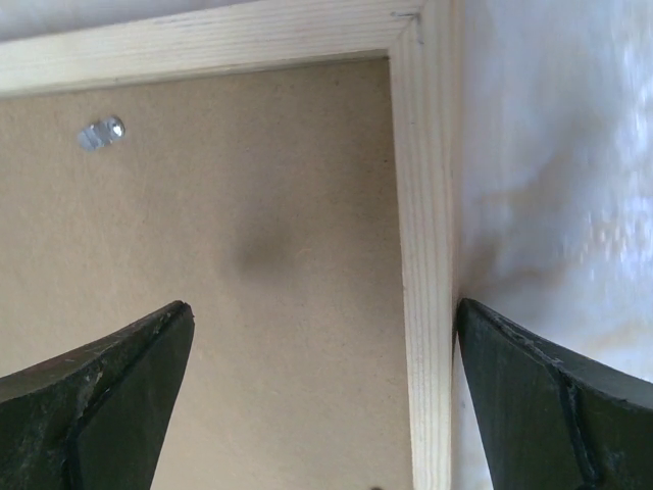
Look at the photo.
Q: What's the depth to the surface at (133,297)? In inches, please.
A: ~7.9 inches
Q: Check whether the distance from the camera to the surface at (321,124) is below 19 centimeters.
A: Yes
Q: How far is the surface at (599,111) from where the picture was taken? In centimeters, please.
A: ~11.2 centimeters
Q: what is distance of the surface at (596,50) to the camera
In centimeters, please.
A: ~10.7 centimeters
